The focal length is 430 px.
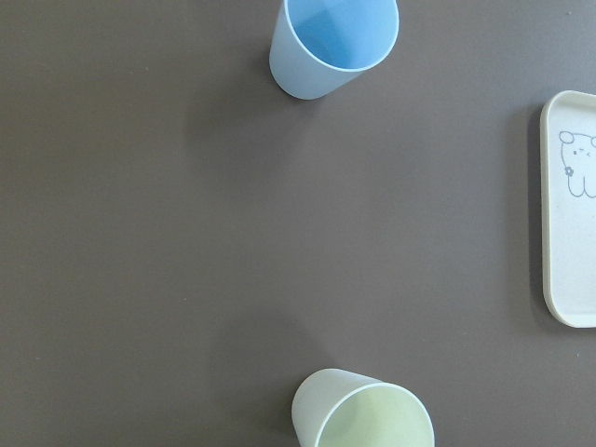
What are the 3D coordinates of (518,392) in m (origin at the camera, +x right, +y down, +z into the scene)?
(0.192, 0.146, 0.378)

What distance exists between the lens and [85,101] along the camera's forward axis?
29.6cm

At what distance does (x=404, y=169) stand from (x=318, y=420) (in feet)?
0.685

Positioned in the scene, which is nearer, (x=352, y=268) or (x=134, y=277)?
(x=134, y=277)

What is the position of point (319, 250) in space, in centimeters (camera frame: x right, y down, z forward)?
(1.7, 1.9, 33.6)

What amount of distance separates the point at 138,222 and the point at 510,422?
1.146ft

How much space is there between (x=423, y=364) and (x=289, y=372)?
4.47 inches

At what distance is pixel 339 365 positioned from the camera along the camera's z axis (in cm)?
33.3

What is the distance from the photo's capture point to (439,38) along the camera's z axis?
1.267 feet

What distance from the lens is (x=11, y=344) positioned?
0.271 meters

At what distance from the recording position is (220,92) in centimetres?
32.4

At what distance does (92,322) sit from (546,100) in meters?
0.439

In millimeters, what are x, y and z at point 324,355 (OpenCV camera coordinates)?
(20, 98, 330)

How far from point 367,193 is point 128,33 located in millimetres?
214

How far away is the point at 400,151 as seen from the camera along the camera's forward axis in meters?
0.365

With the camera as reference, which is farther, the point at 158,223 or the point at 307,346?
the point at 307,346

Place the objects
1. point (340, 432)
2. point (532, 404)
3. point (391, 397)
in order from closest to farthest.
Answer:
point (391, 397)
point (340, 432)
point (532, 404)

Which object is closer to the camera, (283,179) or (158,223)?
(158,223)

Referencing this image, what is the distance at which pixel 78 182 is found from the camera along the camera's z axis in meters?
0.291

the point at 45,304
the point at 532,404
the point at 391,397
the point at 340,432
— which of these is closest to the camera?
the point at 45,304

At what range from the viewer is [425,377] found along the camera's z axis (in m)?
0.353

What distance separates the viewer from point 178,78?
316 millimetres

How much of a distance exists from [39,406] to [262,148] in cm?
22.8
